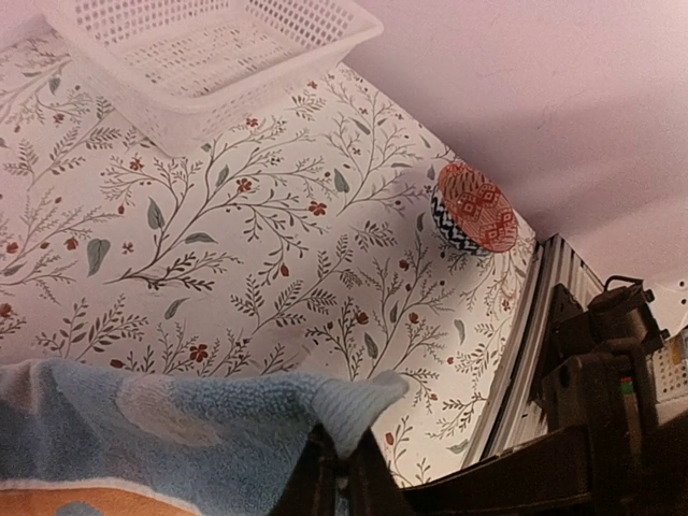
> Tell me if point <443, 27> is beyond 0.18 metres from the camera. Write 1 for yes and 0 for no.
1
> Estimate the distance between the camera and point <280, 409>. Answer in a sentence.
The image puts point <280, 409> at a depth of 0.123 metres.
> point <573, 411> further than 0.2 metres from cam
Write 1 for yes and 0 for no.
0
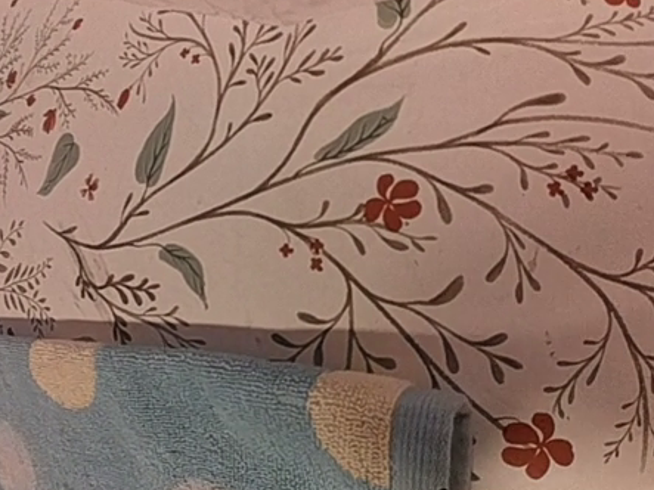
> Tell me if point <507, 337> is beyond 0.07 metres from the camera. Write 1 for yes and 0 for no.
1
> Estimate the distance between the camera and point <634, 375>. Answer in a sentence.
The image puts point <634, 375> at a depth of 0.106 metres.
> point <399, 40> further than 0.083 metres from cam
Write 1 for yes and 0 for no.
1
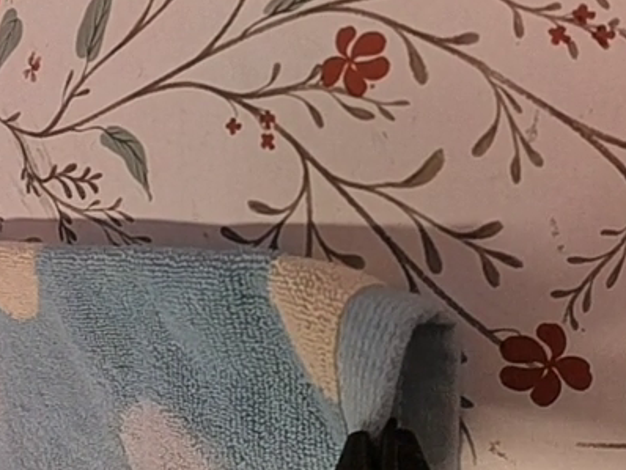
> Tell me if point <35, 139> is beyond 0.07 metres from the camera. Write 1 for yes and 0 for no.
1
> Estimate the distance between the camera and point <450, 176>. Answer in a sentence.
The image puts point <450, 176> at a depth of 0.104 metres.
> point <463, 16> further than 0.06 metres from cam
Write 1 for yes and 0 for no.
1
